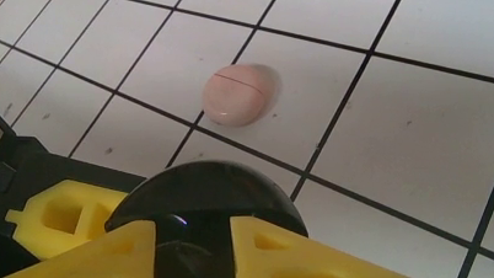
(1) If I tell someone standing where the camera is to look left of the round pink disc to find the white tile at column 419, row 143, is that correct advice?
Solution: no
(2) Suppose a life-size photo of the round pink disc is scaled to the real-world size of the white tile at column 419, row 143. Does it get enlarged?
Solution: yes
(3) To make the round pink disc's bounding box enclose the white tile at column 419, row 143 as well, do you extend it on the right or left side?
Solution: right
(4) To photograph it on a seamless paper sweep, which of the white tile at column 419, row 143 or the round pink disc would need the shorter sheet?
Solution: the round pink disc
